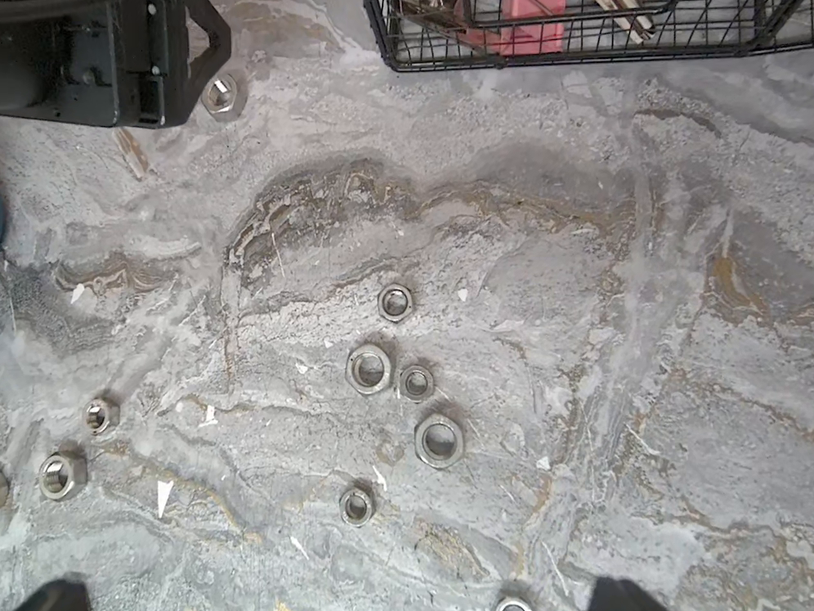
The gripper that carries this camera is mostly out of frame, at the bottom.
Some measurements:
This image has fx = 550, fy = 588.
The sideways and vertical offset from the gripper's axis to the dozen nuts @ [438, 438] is 47 mm to the right and 99 mm down.
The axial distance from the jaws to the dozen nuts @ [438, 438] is 160 mm.
